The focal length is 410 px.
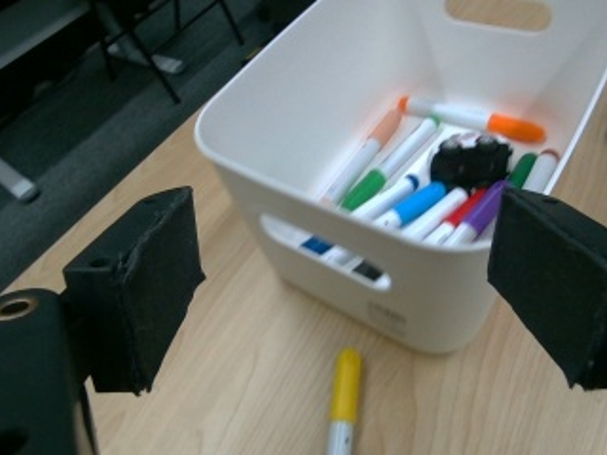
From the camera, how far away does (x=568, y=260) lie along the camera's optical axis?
3.00 inches

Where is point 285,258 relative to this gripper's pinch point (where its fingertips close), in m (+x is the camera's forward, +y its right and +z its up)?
(0.165, -0.021, -0.025)

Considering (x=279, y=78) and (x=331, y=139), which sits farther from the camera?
(x=331, y=139)

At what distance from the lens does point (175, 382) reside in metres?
0.30

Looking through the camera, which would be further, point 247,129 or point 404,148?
point 404,148

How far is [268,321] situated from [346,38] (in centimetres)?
22.9

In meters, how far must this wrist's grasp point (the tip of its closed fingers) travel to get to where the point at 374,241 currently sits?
0.07

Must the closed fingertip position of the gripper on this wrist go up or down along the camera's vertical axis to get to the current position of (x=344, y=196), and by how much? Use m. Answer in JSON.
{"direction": "up", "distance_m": 0.022}

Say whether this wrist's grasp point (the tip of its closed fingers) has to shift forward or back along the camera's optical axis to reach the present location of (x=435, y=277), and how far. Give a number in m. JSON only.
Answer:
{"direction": "forward", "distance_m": 0.066}

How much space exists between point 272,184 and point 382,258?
60mm

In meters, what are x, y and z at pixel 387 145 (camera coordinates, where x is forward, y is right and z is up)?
(0.382, 0.079, 0.077)

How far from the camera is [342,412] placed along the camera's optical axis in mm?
250

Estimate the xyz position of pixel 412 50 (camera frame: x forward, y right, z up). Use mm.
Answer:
(373, 101, 163)

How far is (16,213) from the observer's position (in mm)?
1515

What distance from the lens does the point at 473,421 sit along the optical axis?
0.24m

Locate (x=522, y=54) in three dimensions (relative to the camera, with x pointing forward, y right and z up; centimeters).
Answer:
(31.9, 17.5, 13.9)

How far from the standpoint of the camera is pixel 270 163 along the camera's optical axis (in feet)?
0.99

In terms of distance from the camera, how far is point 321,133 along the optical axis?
0.34m

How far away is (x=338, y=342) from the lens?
0.958 feet

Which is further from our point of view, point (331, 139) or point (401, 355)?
point (331, 139)

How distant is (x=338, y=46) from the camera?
321mm

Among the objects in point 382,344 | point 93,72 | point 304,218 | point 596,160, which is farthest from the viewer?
point 93,72

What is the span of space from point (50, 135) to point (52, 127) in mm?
50

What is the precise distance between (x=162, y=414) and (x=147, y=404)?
15 mm

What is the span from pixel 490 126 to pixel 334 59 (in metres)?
0.15

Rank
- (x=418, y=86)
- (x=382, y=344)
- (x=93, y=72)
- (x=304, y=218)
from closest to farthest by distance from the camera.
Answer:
(x=304, y=218) < (x=382, y=344) < (x=418, y=86) < (x=93, y=72)

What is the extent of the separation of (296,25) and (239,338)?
225 mm
